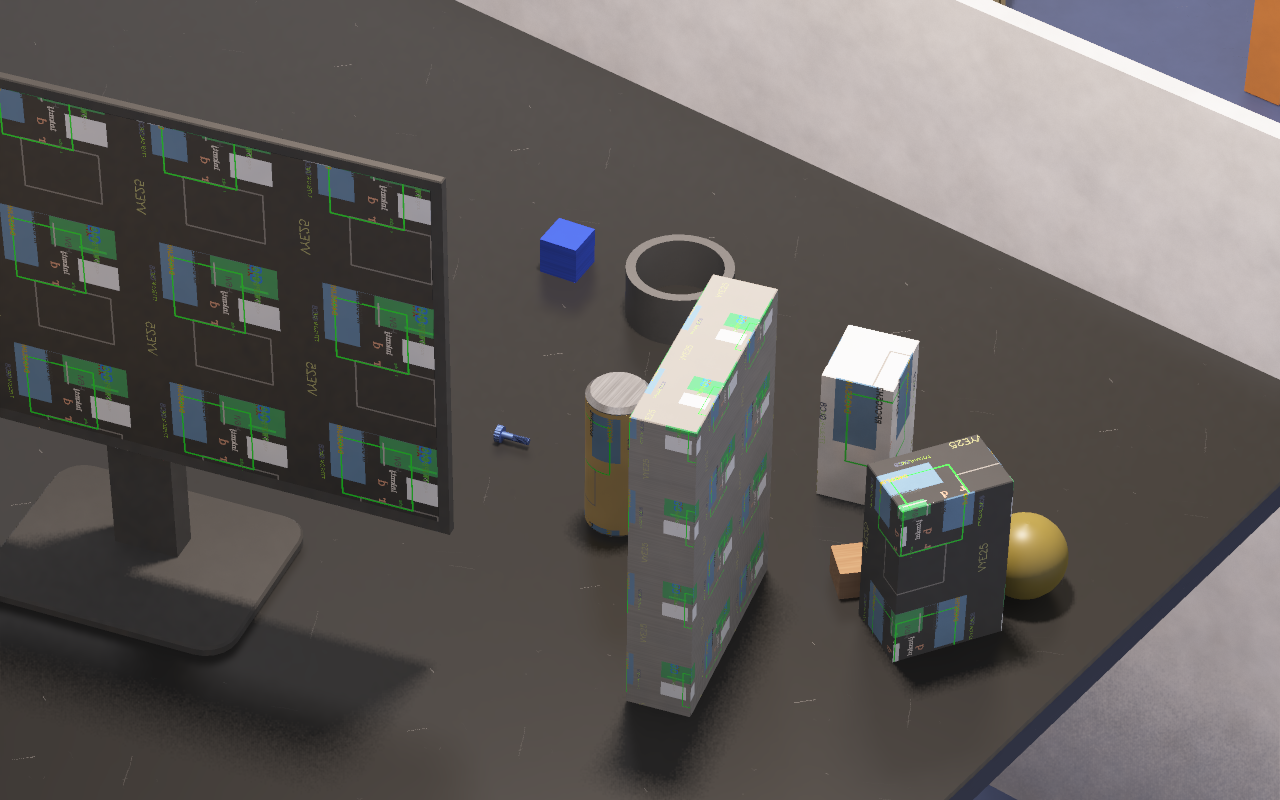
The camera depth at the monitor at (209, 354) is 3.24 meters.
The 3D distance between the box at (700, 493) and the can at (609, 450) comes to 0.24 meters.
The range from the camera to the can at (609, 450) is 3.39 meters.
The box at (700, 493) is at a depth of 3.16 meters.
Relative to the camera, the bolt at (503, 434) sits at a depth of 3.53 meters.
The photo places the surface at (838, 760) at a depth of 3.25 meters.
